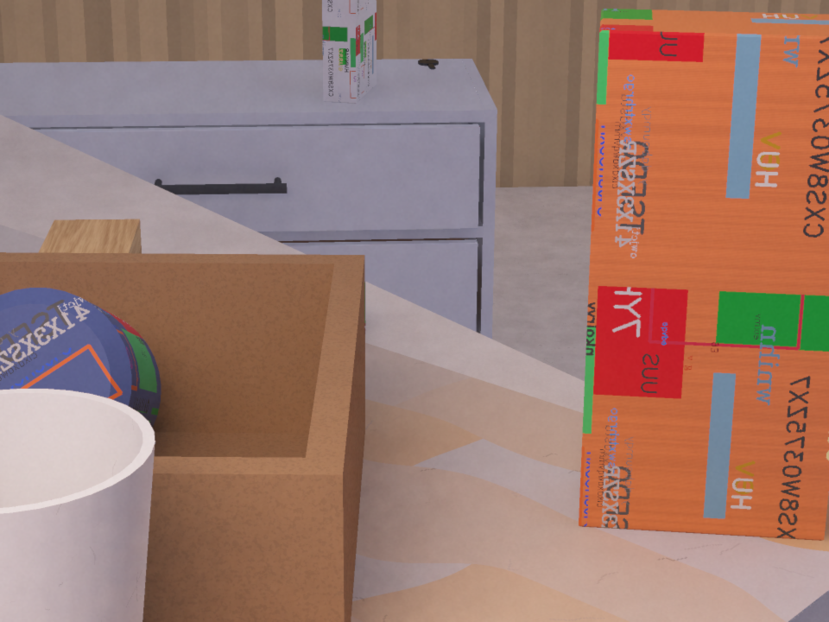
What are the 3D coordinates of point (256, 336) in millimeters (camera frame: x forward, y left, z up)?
(685, 62, -10)

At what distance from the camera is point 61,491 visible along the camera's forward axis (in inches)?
18.88

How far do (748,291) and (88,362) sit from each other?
223mm

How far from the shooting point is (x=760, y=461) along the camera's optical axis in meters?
0.61

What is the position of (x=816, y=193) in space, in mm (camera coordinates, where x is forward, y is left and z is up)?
(578, -134, 39)

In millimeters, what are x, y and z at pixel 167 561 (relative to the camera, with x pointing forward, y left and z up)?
(508, 72, -73)

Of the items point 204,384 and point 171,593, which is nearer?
point 171,593

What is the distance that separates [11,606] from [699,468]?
0.923ft

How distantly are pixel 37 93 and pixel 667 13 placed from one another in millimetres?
1463

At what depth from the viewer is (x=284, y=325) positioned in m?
0.68

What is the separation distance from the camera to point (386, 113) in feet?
6.21

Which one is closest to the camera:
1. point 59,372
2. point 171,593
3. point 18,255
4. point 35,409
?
point 35,409

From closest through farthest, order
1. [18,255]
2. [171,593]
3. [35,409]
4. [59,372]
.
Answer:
[35,409], [171,593], [59,372], [18,255]

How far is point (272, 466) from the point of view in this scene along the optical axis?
50.3 cm

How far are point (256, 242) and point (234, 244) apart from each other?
0.039ft

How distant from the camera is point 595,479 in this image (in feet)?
2.04

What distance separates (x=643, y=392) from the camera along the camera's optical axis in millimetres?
610

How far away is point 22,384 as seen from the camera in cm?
57.2

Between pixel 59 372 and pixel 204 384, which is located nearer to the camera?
pixel 59 372

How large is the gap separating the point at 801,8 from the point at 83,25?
5.311 feet

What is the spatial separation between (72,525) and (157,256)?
0.28 metres

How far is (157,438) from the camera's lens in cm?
69.4
